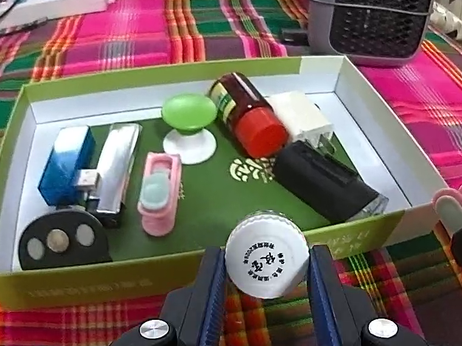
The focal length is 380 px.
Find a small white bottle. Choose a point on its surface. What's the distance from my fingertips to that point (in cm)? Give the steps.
Where the fingertips would meet: at (262, 258), depth: about 13.1 cm
Small white bottle: at (264, 255), depth: about 11.4 cm
Ahead = object depth - fingertip depth = 11.4 - 13.1 = -1.7 cm
Right of the fingertips: about 0.1 cm
Down from the fingertips: about -0.5 cm
Straight-line distance = sqrt(ahead^2 + right^2 + down^2) = sqrt((-1.7)^2 + 0.1^2 + (-0.5)^2) = 1.8 cm
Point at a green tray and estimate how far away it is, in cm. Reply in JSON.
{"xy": [118, 289], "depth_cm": 15.0}
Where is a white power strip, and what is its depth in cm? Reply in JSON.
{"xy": [21, 9], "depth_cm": 34.8}
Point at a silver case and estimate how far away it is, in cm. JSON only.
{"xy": [115, 170], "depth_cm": 20.4}
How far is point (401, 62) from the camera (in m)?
0.34
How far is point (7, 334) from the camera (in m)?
0.14
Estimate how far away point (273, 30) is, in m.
0.38
